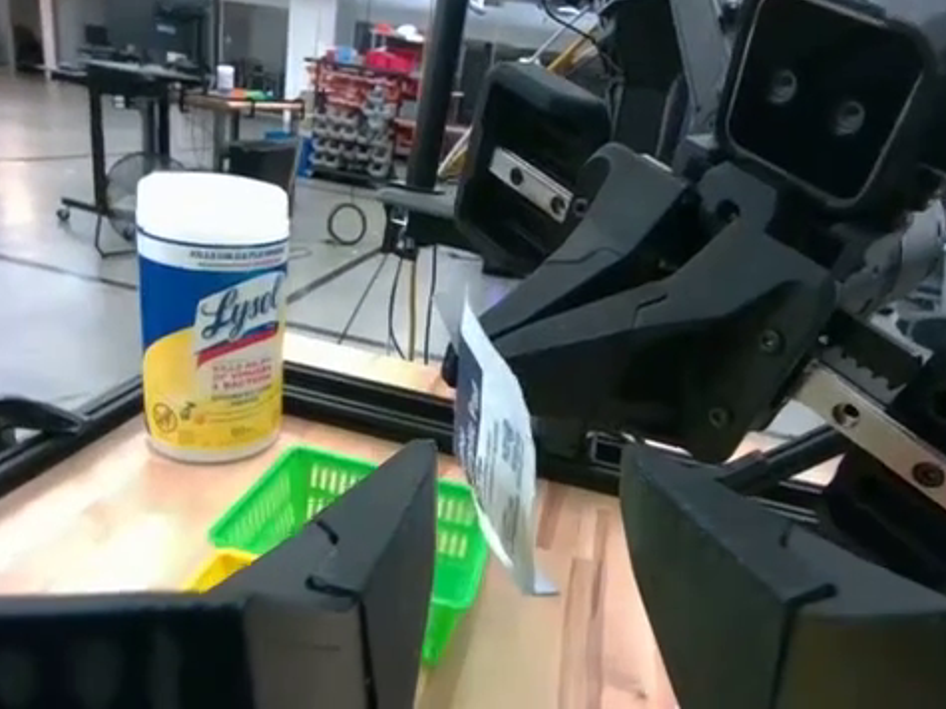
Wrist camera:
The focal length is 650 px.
Please find the distance between the white packet and the gripper's fingertips. (Unit: mm)
Answer:
That's about 11 mm.
